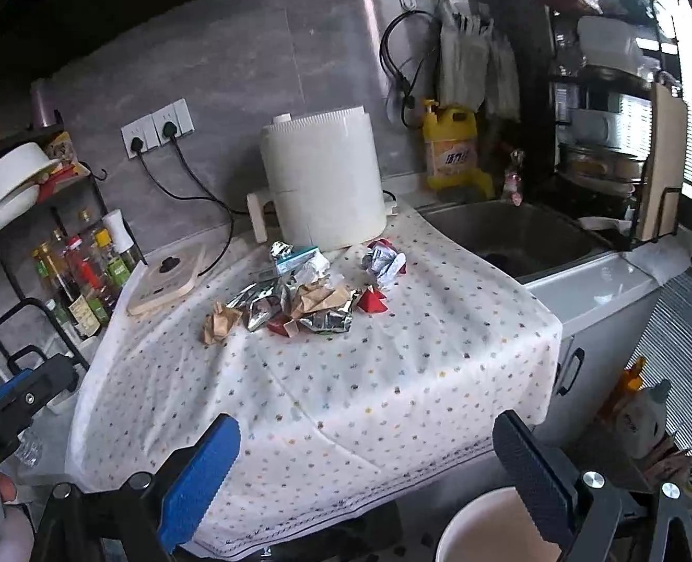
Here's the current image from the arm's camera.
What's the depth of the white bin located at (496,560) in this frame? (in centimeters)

39.8 cm

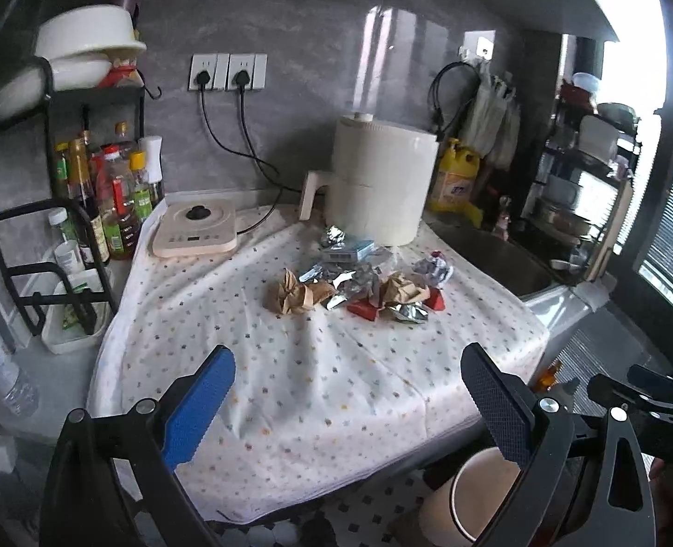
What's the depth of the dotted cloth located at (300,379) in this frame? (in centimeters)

31.6 cm

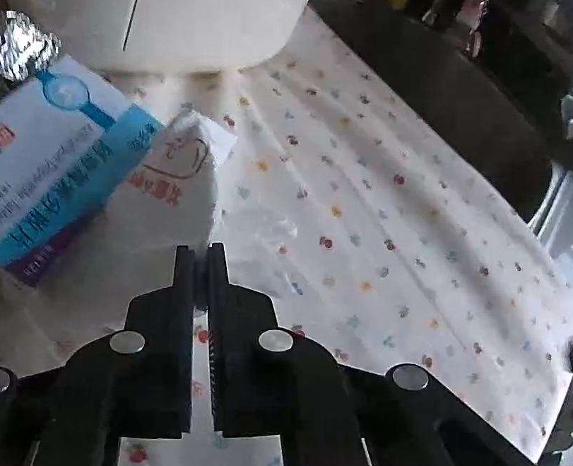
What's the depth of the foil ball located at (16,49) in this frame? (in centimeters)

15.7 cm

